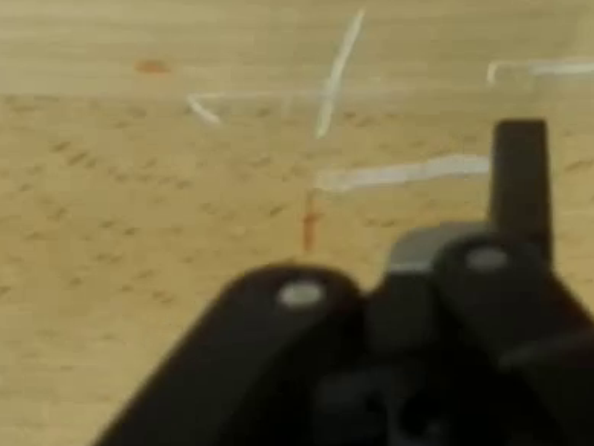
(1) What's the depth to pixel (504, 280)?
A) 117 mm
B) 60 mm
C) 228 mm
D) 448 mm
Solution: A) 117 mm
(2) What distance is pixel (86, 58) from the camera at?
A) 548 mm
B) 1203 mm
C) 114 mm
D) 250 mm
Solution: D) 250 mm
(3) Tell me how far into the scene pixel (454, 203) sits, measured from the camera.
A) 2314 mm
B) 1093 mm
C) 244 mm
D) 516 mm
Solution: C) 244 mm
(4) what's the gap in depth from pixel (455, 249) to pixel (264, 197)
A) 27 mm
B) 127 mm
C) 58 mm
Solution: B) 127 mm
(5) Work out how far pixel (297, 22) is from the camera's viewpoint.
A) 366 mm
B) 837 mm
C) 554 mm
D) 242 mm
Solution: D) 242 mm
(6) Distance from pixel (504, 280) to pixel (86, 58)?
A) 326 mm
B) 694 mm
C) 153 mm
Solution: C) 153 mm
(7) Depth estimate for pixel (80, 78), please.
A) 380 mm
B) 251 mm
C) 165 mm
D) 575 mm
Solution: B) 251 mm
